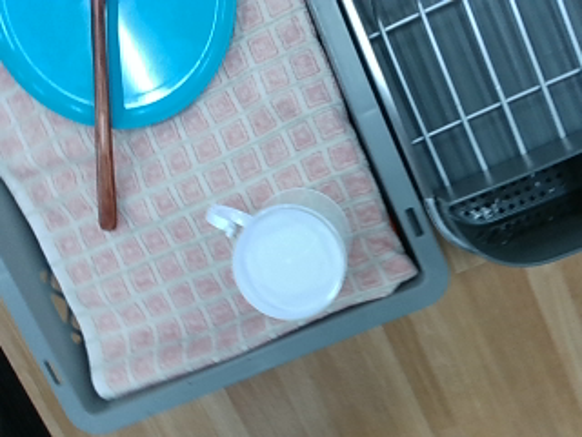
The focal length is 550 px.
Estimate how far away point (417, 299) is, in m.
0.38
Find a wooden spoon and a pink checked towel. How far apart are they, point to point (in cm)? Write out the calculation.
Wooden spoon: pixel (106, 173), depth ≈ 38.7 cm
Pink checked towel: pixel (157, 303), depth ≈ 41.9 cm
Offset across the image ≈ 9.8 cm
Depth offset = 41.9 - 38.7 = 3.2 cm
Total distance = √(offset across the image² + depth offset²) = √(9.8² + 3.2²) = 10.3 cm
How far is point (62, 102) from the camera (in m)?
0.39
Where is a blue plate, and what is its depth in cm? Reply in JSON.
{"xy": [168, 44], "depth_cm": 37.7}
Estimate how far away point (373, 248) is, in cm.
38.5
